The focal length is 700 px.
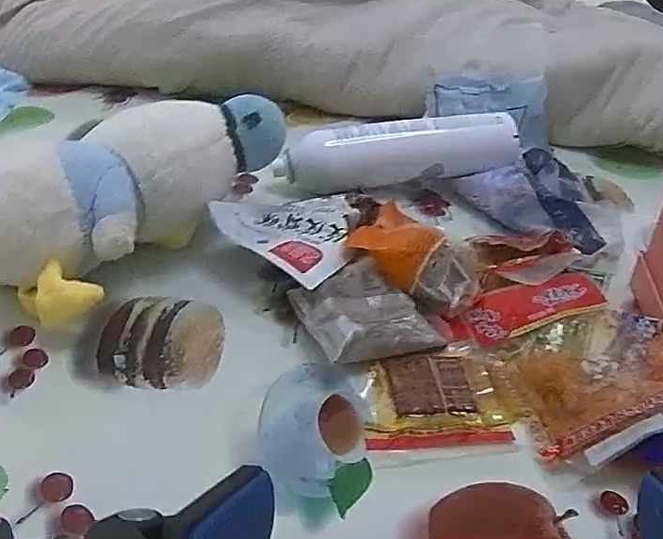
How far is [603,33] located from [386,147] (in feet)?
1.38

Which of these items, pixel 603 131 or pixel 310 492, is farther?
pixel 603 131

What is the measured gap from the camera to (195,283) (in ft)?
1.71

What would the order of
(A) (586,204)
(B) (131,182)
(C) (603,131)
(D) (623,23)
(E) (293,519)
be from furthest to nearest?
(D) (623,23), (C) (603,131), (A) (586,204), (B) (131,182), (E) (293,519)

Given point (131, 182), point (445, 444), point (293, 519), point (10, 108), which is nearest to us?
point (293, 519)

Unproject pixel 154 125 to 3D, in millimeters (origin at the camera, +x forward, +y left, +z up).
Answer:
(495, 130, 104)

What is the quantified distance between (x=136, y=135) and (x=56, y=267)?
0.369 ft

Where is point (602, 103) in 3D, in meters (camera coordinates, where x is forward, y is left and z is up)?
(0.816, -0.329, 0.212)

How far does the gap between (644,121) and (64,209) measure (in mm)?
692

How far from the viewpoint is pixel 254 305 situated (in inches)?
19.96

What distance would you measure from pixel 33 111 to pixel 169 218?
1.156 ft

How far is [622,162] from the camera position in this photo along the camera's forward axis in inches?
33.02

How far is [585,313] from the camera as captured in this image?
0.48 metres

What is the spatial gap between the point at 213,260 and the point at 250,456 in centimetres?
19.9

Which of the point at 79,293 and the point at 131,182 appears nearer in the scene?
the point at 79,293

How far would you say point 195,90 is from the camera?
793 millimetres

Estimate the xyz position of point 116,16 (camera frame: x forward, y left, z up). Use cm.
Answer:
(76.9, 26.1, 29.5)

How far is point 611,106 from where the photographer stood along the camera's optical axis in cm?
81.6

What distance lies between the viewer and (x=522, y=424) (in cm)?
43.5

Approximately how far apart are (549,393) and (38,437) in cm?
31.8

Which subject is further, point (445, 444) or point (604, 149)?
point (604, 149)

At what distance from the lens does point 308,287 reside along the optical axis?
474 mm

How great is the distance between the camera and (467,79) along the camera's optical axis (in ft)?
2.50
